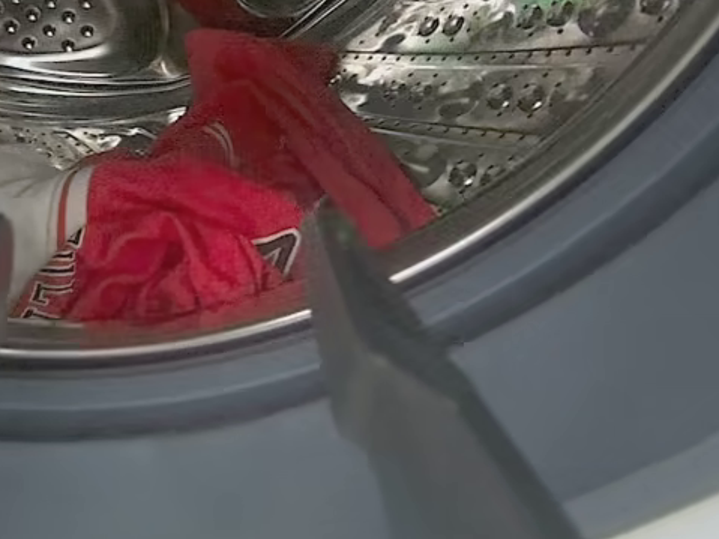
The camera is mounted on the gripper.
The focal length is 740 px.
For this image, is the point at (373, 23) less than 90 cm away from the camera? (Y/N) Y
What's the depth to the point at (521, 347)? 22.5 cm
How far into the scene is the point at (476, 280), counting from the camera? 24.6 cm
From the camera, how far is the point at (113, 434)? 22.2 cm
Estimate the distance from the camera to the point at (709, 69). 21.5 cm
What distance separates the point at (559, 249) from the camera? 23.3 cm
